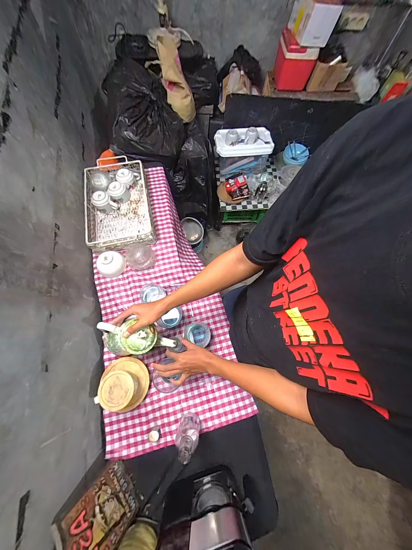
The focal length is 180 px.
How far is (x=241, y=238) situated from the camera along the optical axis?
5.201 ft

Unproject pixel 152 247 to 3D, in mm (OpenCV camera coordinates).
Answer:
(-229, -119, 796)

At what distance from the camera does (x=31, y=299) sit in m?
0.448

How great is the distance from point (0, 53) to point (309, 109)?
60.95 inches

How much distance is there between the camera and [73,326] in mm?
583

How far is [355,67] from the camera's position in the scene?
129.9 cm

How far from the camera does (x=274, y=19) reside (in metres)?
1.190

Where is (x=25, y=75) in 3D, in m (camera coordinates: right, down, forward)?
(-0.589, -0.652, 0.603)

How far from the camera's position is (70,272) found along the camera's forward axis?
62.9 cm

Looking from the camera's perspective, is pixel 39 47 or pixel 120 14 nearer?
pixel 39 47

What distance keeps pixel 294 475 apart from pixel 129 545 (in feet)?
3.544

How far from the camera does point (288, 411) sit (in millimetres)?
339

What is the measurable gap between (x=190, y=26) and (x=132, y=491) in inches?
91.65

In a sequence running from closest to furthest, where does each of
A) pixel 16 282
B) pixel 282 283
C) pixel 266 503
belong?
pixel 282 283 → pixel 16 282 → pixel 266 503

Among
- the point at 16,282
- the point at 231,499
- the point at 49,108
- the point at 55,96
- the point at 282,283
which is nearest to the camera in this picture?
the point at 282,283

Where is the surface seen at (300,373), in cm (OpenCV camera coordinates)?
(15.6, 16.3, 30.5)

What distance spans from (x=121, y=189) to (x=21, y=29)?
1.813 ft

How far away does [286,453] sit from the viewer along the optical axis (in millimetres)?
1170

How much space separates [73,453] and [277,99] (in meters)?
1.937

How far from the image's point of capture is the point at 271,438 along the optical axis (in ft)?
3.983

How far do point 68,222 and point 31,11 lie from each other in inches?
33.43

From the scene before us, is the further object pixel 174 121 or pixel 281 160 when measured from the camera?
pixel 281 160

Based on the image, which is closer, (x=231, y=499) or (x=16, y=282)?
(x=16, y=282)
